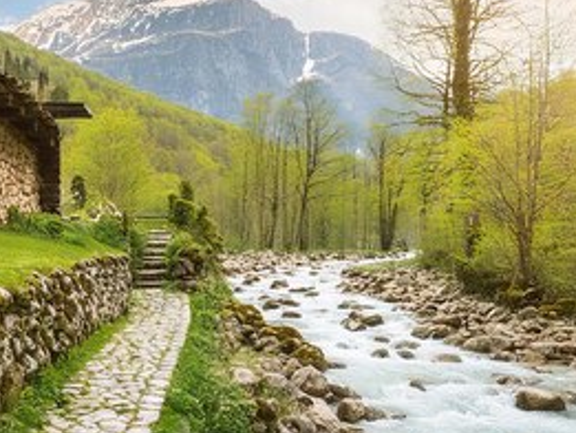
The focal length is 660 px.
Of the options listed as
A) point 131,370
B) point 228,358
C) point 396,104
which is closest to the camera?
point 131,370

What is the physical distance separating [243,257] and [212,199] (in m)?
21.3

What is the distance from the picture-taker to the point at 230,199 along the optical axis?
55450 millimetres

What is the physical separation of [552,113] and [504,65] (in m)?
2.44

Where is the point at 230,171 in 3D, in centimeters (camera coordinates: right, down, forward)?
(-477, -371, 5276)

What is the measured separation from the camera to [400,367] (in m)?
12.9

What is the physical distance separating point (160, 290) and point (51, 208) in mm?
5210

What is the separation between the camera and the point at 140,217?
98.9ft

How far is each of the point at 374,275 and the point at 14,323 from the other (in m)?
21.1

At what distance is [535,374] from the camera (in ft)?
41.0

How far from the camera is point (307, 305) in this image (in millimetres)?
20334

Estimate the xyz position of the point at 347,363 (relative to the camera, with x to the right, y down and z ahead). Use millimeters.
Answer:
(1078, 2776, 13027)

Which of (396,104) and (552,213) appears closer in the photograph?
(552,213)

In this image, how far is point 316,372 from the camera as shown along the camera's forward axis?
11.0 m

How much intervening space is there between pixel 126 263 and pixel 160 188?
97.7 feet

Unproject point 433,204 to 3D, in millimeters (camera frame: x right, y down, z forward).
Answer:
(4776, -463, 22747)

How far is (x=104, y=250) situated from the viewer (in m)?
15.1

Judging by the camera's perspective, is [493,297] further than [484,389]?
Yes

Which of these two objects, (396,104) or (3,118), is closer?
(3,118)

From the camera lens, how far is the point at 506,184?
17876 millimetres

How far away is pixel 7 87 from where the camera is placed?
13.4 meters

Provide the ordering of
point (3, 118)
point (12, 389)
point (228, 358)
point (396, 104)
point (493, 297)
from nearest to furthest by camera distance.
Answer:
1. point (12, 389)
2. point (228, 358)
3. point (3, 118)
4. point (493, 297)
5. point (396, 104)

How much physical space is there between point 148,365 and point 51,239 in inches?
274
